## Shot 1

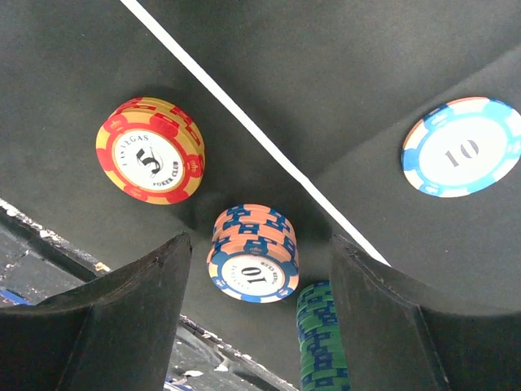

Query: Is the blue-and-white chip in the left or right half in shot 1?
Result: Right.
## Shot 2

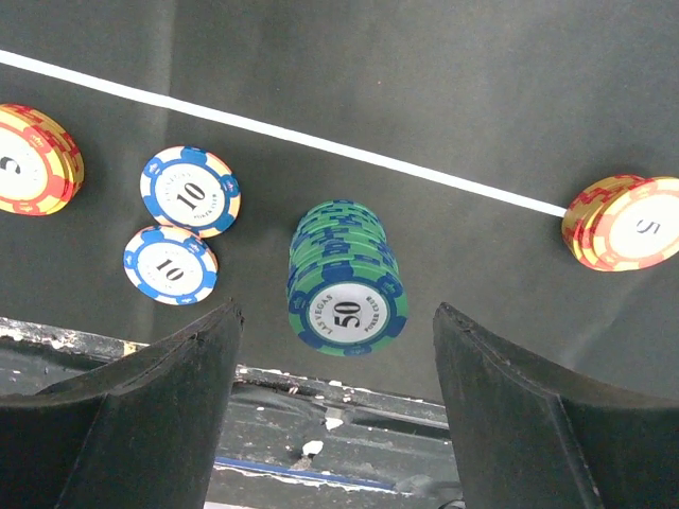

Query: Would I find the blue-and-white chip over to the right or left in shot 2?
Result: Left.
